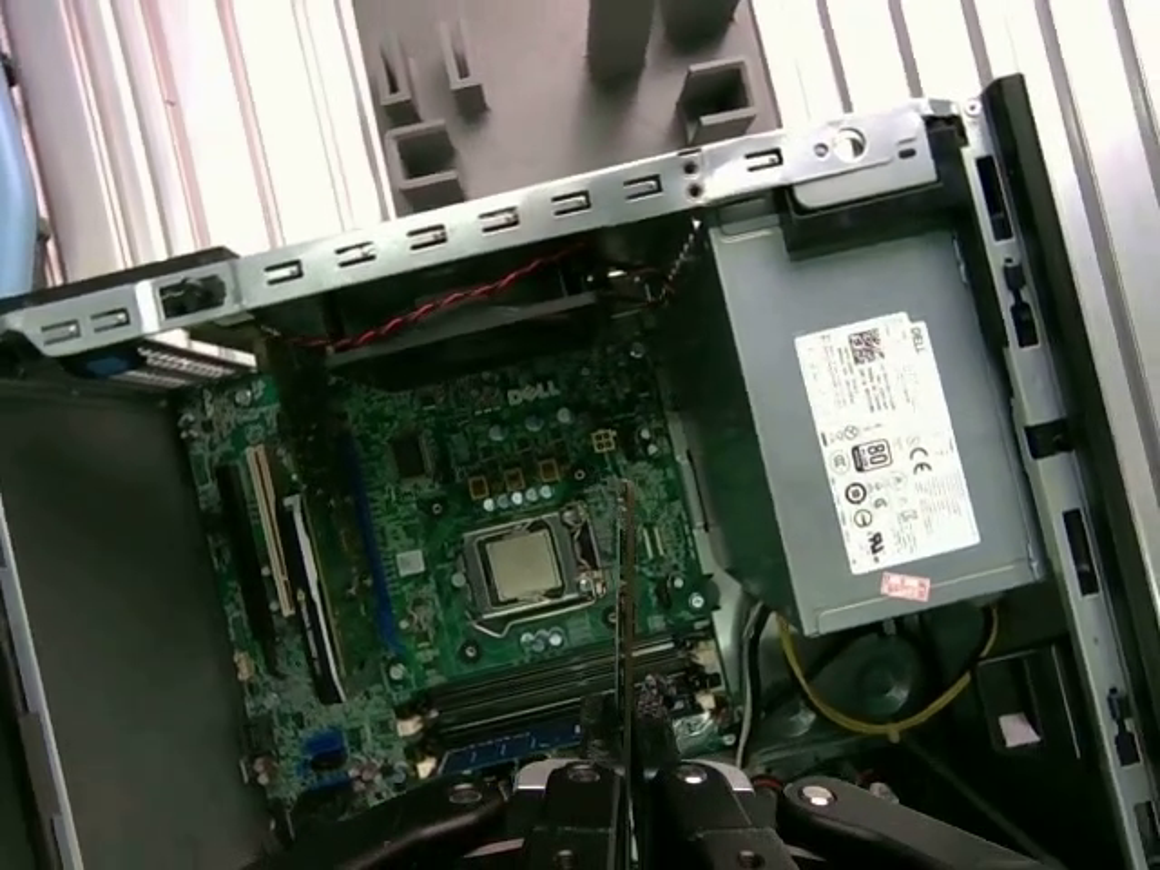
Estimate the CPU socket's real width, not how big it looks in the image. Answer in a sentence. Answer: The estimated width of the CPU socket is 66 mm.
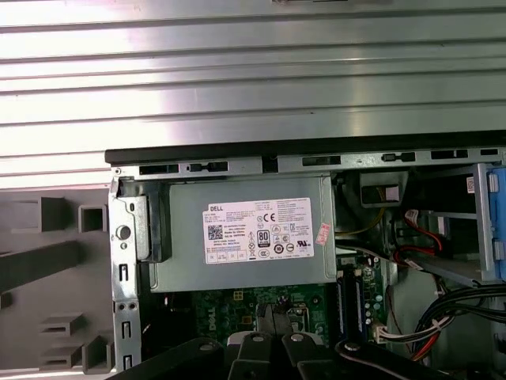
Estimate the metal power supply box's real width, not how big it looks in the image. Answer in a sentence. Answer: The estimated width of the metal power supply box is 75 mm.
